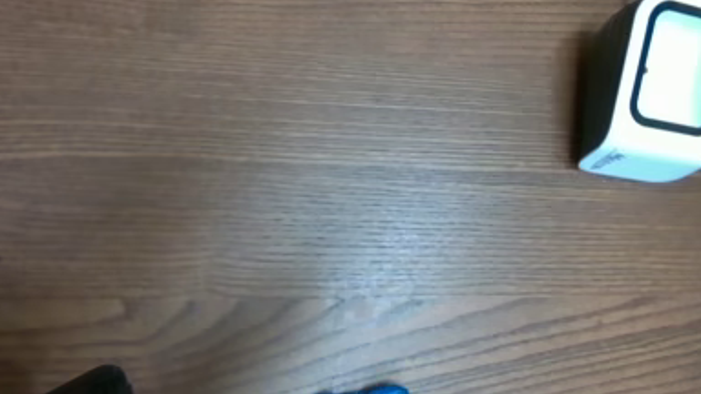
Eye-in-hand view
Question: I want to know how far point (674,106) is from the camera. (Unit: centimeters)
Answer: Approx. 38 centimeters

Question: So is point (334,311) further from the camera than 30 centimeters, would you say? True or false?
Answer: True

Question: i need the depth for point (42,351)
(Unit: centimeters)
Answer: Approx. 38 centimeters

